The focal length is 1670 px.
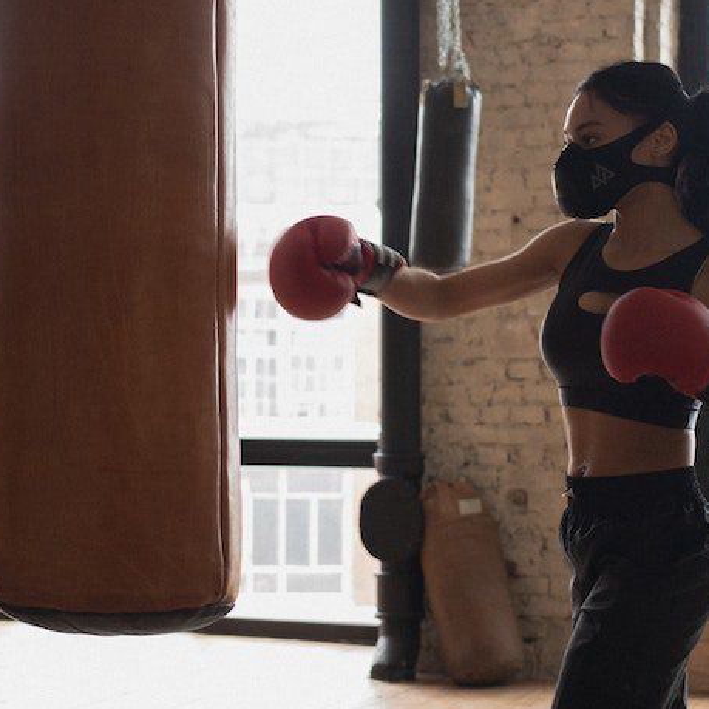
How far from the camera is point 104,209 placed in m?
2.16

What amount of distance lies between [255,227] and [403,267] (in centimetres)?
378

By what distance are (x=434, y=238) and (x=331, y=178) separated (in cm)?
139

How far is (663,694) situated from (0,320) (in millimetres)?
1015

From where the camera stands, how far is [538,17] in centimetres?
565

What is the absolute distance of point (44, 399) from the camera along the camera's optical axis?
7.20 feet

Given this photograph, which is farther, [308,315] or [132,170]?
[308,315]

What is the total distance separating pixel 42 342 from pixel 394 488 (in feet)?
11.8

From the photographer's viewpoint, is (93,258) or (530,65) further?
(530,65)

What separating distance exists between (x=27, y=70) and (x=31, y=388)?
1.39 feet

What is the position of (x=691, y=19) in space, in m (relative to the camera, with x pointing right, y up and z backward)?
(1.20, 1.19, -5.89)

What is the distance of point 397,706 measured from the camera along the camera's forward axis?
515cm

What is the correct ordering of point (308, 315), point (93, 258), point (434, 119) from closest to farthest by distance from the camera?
1. point (93, 258)
2. point (308, 315)
3. point (434, 119)

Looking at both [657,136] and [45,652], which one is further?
[45,652]

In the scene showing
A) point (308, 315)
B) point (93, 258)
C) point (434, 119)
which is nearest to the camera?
point (93, 258)

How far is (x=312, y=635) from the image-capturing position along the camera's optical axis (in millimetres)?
6234

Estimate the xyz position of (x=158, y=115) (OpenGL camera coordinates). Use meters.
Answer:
(-0.26, 0.32, -2.19)

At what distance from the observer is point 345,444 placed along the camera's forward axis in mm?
6233

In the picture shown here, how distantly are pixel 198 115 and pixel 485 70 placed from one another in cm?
361

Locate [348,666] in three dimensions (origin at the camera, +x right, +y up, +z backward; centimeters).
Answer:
(-2, -107, -578)

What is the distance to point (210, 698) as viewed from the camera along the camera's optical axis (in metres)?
5.18

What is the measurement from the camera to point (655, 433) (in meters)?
2.35

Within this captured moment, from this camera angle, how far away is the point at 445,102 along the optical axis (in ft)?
16.6
